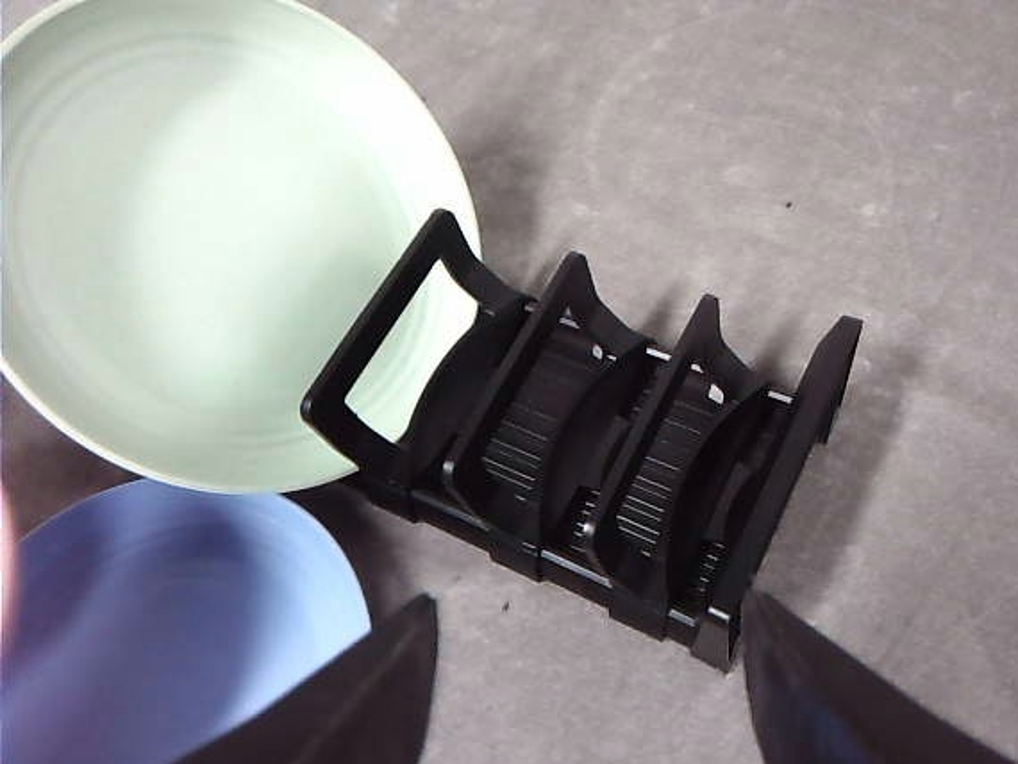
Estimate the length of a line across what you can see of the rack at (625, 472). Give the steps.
Physical span ≈ 17.3 cm
Edges: (362, 311), (789, 494)
Span in pixels = √((789 - 362)² + (494 - 311)²) = 465 px
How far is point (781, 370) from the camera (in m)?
0.361
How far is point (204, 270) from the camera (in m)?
0.326
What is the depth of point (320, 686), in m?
0.092
